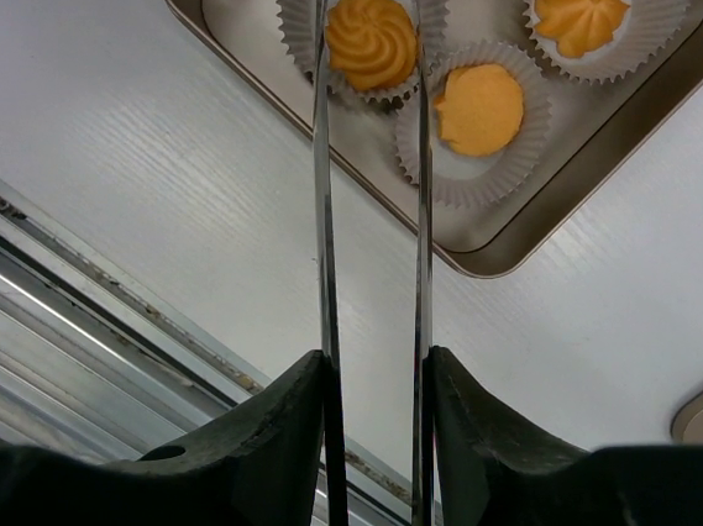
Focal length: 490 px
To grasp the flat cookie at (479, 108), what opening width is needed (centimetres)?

Around 4.0 centimetres, I'd say.

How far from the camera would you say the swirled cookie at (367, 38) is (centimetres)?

I'd say 19.0 centimetres.

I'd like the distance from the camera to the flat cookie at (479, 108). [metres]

Roughly 0.225 metres from the viewpoint.

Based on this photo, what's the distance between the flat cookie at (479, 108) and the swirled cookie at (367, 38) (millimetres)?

My estimate is 62 millimetres.

